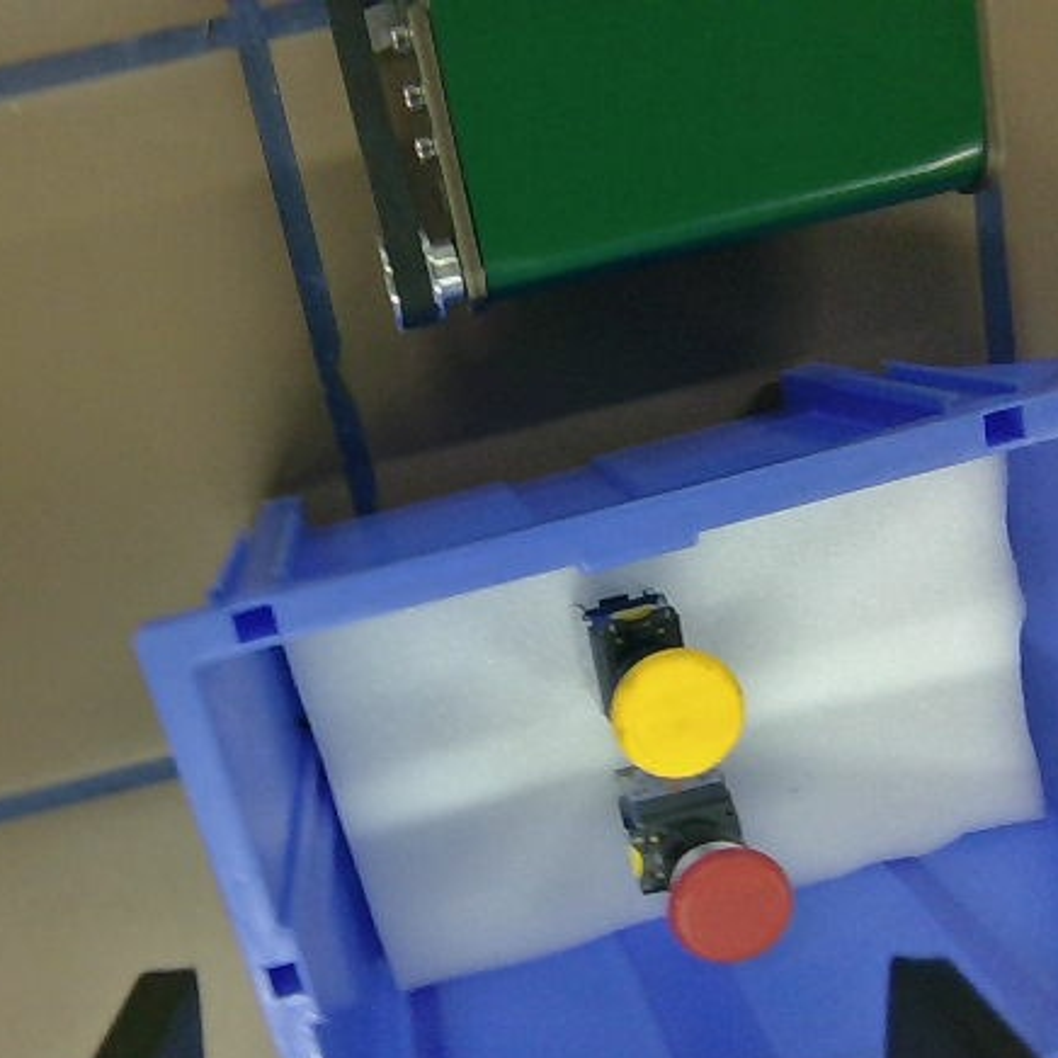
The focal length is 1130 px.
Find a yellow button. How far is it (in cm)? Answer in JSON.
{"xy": [678, 704], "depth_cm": 32.8}
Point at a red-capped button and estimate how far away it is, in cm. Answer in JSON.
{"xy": [731, 899], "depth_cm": 33.7}
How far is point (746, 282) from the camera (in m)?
0.396
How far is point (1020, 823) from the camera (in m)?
0.422
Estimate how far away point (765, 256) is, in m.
0.394
